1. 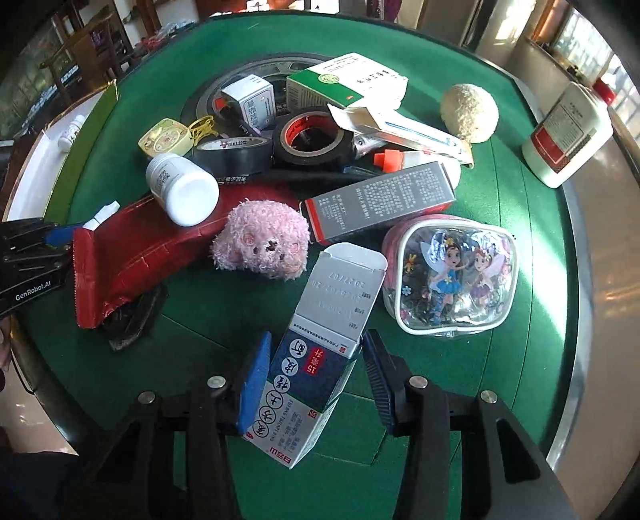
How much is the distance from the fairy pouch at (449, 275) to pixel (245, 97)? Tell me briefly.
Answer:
Roughly 0.207 m in a straight line.
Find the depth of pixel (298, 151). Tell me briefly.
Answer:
That's 0.160 m.
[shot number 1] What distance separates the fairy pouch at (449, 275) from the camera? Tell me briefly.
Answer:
The depth is 0.135 m.
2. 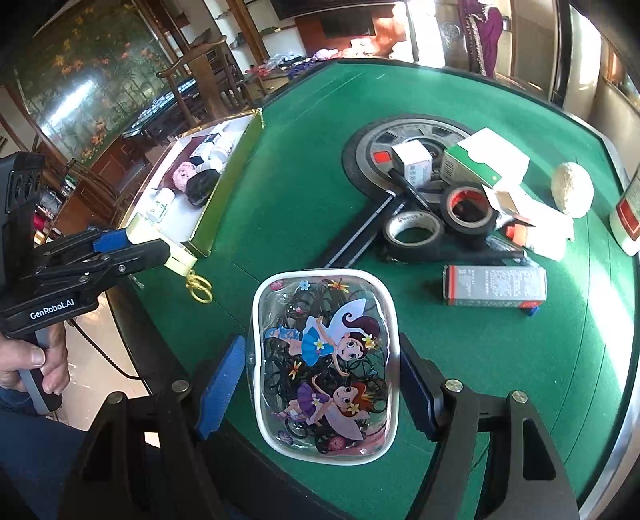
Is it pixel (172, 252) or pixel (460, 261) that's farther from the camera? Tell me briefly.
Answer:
That would be pixel (460, 261).
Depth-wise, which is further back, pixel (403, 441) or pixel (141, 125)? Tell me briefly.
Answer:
I'd go with pixel (141, 125).
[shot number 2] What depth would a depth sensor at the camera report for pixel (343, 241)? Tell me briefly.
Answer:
0.237 m.
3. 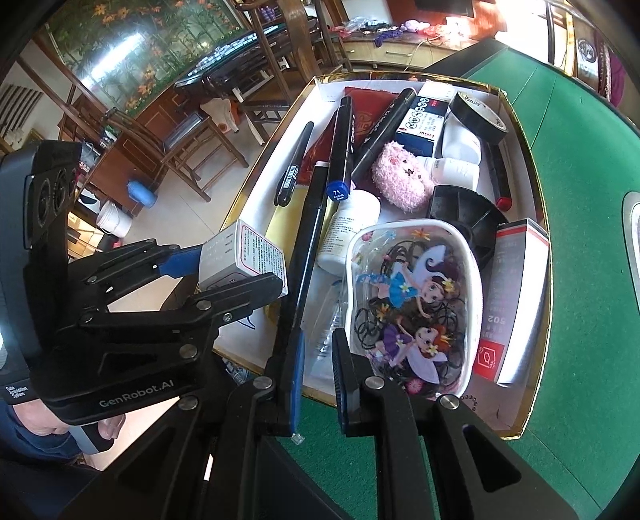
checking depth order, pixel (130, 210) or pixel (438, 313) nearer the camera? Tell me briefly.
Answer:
Going with pixel (438, 313).
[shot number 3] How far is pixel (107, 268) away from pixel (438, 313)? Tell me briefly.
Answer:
~0.189 m
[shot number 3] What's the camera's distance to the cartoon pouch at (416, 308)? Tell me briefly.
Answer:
Roughly 0.112 m.
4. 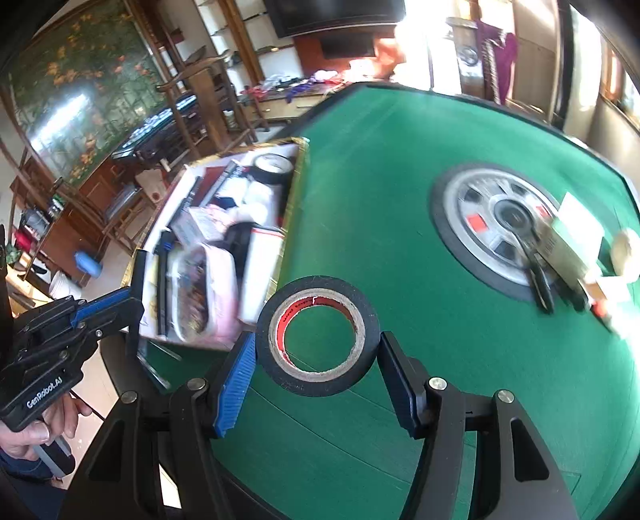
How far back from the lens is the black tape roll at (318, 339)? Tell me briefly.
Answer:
That's 0.219 m.
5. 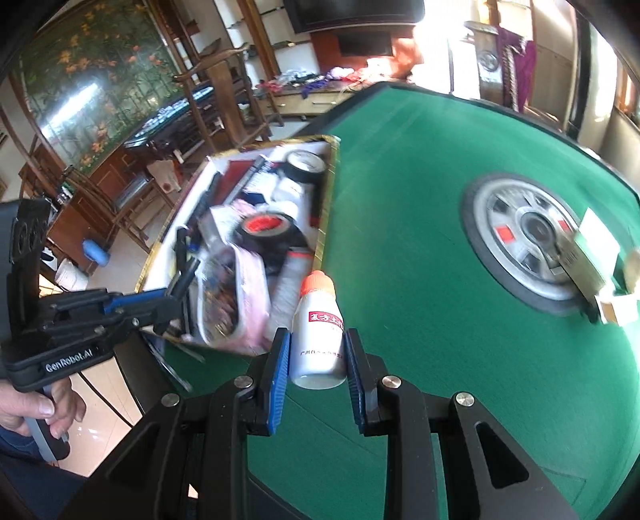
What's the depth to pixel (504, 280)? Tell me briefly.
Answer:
About 0.203 m.
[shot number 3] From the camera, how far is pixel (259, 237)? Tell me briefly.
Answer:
The camera is 0.143 m from pixel (259, 237).
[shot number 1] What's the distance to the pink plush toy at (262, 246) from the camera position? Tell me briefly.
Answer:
Its depth is about 0.132 m.
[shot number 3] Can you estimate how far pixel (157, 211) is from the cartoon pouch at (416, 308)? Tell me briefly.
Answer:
Around 2.396 m, point to point.
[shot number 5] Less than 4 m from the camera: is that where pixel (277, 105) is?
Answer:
yes
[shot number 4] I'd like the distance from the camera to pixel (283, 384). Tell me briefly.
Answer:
Somewhere near 0.105 m.
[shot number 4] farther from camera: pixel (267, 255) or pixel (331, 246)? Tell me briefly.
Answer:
Pixel (331, 246) is farther.
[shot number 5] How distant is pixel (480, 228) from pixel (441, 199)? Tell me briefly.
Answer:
Just about 0.066 m.
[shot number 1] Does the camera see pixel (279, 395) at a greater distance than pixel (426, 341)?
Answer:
no
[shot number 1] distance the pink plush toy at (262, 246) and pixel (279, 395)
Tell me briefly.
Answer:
roughly 0.077 m
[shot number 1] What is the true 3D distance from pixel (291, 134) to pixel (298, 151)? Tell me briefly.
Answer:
I get 0.024 m.
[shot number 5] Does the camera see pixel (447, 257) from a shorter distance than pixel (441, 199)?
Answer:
yes
